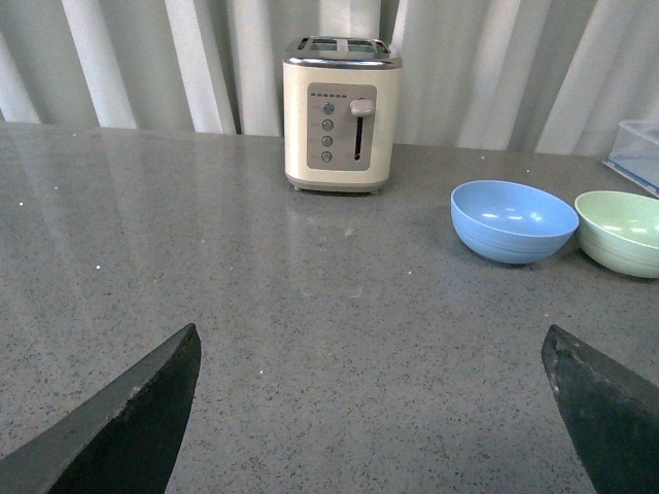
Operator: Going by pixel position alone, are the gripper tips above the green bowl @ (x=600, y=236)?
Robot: No
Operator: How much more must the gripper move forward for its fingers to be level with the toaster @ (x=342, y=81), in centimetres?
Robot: 44.5
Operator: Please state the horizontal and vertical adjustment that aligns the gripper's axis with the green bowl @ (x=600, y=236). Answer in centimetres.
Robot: right: 27.3 / down: 12.7
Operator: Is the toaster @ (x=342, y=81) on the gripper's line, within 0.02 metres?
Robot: Yes
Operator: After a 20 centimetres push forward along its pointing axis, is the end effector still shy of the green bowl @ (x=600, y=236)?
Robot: Yes
